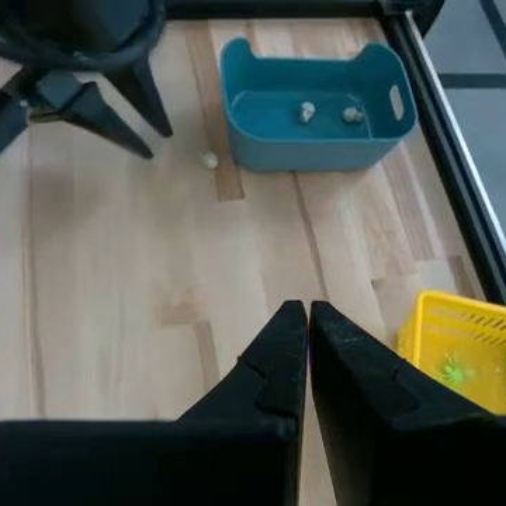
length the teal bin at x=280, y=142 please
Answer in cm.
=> 16.0 centimeters
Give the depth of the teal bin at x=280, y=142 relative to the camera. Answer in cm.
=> 33.9 centimeters
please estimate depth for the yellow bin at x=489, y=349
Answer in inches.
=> 13.9 inches
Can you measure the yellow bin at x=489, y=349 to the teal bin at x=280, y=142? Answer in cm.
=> 22.6 centimeters
